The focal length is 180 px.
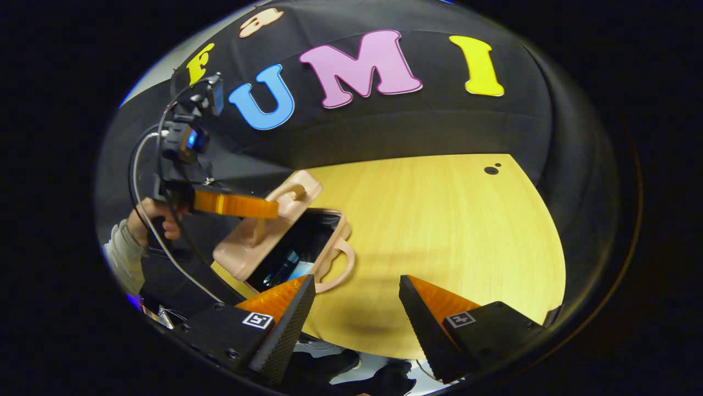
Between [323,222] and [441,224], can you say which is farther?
[323,222]

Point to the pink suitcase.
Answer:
(274,231)

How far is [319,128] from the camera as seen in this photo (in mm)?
680

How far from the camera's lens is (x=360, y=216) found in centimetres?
54.3

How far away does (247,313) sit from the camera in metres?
0.065

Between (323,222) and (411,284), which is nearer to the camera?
(411,284)

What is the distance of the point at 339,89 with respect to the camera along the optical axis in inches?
20.31

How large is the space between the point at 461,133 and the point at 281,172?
0.973 metres

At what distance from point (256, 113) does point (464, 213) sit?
0.934 meters

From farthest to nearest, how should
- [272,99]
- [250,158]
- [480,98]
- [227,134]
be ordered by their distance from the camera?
[250,158], [227,134], [272,99], [480,98]

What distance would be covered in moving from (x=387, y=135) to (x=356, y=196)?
1.016 ft

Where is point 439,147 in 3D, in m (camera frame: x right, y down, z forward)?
(0.357, -0.258, 0.629)

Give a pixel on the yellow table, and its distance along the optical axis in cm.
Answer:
(439, 220), 43.0 cm

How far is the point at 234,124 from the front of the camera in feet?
2.260

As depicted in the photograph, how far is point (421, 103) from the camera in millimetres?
491

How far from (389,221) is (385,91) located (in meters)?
0.500

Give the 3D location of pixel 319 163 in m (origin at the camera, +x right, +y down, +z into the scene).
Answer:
(-0.166, -0.230, 0.864)

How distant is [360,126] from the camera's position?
64.0 cm

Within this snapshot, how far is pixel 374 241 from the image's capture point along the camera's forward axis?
0.452m
